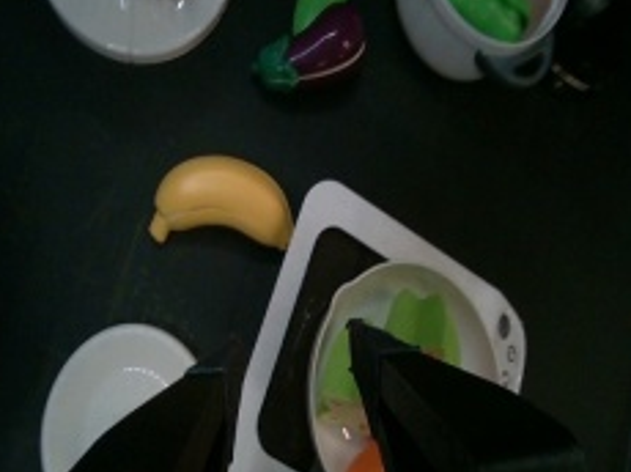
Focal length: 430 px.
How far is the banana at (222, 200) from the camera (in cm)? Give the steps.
Actual size ≈ 8.1 cm
Edge pixels: (154, 196), (285, 205)
Size in pixels = √((285 − 154)² + (205 − 196)²) = 131 px
Distance from the camera = focal length × actual size ÷ size in pixels = 430 × 8.1 ÷ 131 = 26.6 cm
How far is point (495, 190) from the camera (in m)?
0.322
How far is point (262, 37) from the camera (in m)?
0.299
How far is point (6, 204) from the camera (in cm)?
26.5
